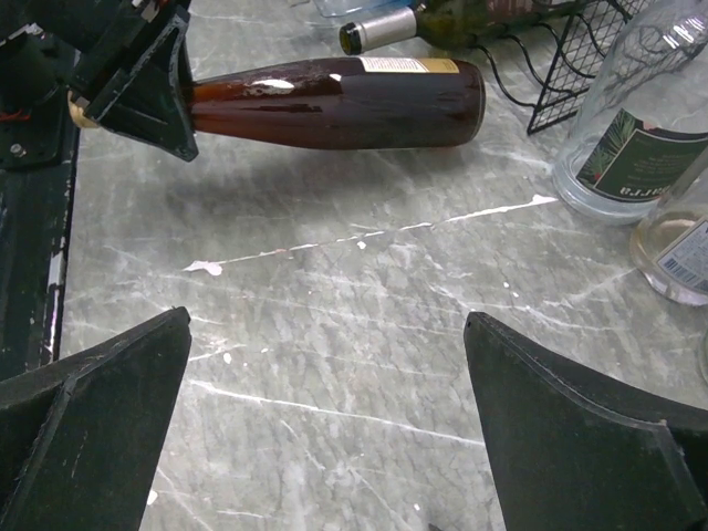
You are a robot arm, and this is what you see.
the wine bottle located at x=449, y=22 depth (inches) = 17.7
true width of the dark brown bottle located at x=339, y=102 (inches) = 2.7
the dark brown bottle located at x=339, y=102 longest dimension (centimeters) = 23.8
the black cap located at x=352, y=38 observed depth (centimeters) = 43.6
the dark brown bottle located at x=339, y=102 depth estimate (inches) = 14.6
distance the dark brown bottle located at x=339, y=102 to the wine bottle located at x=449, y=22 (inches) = 6.5
